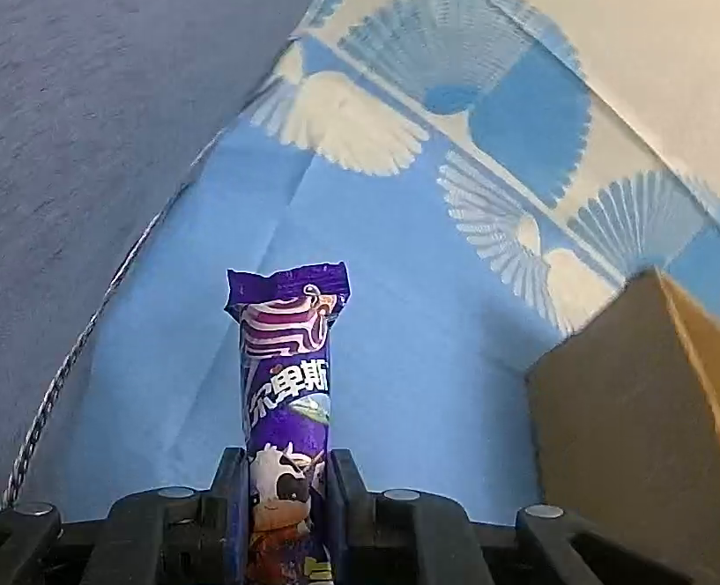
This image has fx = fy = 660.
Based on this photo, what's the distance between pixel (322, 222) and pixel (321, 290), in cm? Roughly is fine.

Approximately 28 centimetres.

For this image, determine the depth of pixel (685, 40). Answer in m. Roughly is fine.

Looks like 0.61 metres.

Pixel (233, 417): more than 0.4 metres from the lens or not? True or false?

false

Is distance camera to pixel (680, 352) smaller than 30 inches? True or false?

true

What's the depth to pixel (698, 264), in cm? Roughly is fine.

Close to 72 centimetres.

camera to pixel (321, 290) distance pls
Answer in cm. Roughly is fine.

Somewhere near 19 centimetres.

